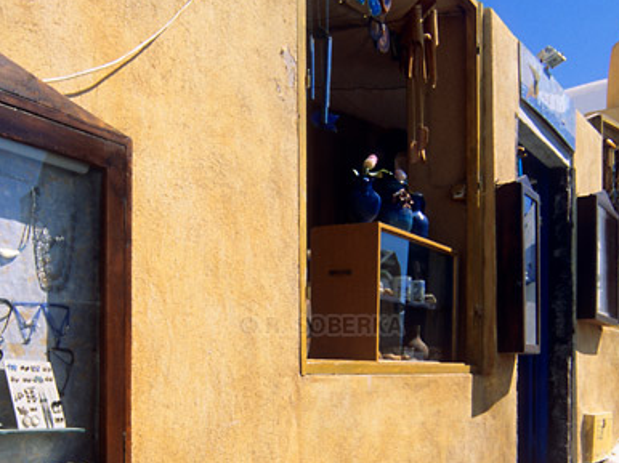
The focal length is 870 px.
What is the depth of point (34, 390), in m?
2.006
